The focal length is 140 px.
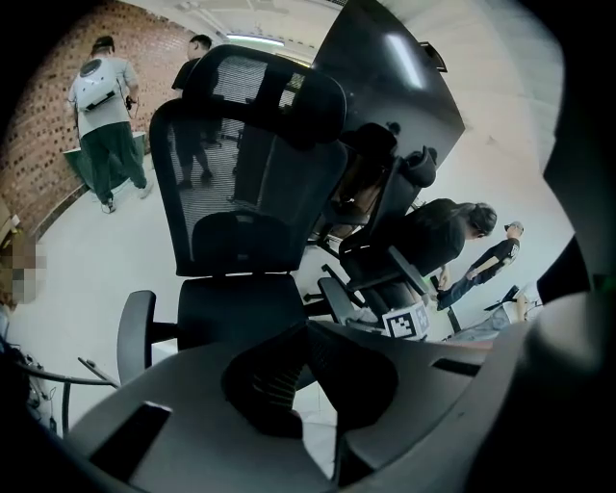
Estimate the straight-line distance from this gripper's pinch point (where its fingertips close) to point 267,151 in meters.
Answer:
0.328

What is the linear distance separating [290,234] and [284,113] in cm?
32.0

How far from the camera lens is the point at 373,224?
672 millimetres

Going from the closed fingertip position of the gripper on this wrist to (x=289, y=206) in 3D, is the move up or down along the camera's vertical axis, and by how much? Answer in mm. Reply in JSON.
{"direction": "up", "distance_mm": 162}

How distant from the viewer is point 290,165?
31.7 centimetres

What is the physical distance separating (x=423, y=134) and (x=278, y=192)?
2.921ft

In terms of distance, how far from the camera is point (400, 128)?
51.6 cm

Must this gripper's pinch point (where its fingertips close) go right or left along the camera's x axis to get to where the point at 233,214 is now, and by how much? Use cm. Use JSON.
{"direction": "left", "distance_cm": 19.7}

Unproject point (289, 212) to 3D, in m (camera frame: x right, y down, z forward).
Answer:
(-0.053, -0.095, 0.400)

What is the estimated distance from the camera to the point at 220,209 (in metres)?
0.318

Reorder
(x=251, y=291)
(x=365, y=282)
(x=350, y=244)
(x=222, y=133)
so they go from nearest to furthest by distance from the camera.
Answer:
(x=222, y=133)
(x=251, y=291)
(x=365, y=282)
(x=350, y=244)

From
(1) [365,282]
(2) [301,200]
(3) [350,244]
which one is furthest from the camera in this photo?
(3) [350,244]

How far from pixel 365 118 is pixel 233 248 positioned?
703 mm

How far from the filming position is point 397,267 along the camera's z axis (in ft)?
1.501

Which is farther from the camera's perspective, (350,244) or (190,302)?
(350,244)

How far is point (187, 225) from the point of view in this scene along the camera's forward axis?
29.9 centimetres

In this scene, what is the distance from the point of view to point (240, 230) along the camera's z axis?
0.373 metres

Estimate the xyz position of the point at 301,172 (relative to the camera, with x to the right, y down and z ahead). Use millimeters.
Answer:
(-16, -182, 339)

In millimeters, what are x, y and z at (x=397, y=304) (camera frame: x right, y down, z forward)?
(416, 276, 592)

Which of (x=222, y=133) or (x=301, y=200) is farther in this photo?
(x=301, y=200)

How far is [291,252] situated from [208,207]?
11.53 inches

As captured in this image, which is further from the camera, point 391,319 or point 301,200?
point 301,200

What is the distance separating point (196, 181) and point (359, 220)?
0.849 m

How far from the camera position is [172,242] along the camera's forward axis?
30.0 centimetres

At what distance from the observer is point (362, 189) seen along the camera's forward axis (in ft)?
2.876

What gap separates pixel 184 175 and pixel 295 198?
27.4 cm

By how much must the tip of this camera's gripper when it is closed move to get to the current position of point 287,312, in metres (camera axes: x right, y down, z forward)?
(-0.083, 0.187, 0.384)
